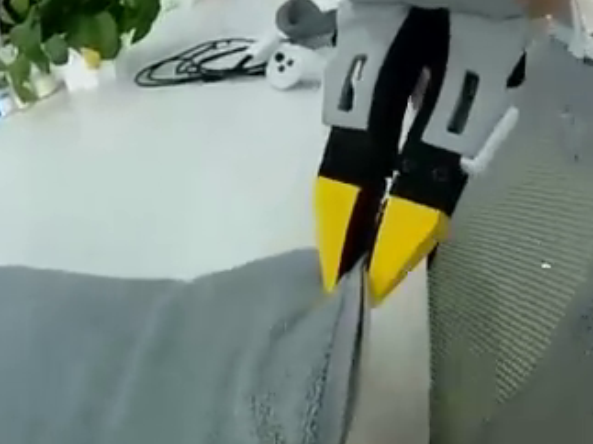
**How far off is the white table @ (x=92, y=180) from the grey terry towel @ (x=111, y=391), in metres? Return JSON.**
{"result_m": 0.27}

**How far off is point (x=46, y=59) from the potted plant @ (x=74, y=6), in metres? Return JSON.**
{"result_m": 0.14}

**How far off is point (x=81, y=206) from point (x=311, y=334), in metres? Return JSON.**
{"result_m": 0.32}

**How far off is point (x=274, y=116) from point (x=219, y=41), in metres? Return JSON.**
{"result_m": 0.39}

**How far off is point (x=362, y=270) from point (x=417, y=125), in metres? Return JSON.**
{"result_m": 0.06}

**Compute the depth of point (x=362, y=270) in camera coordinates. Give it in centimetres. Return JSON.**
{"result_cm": 16}

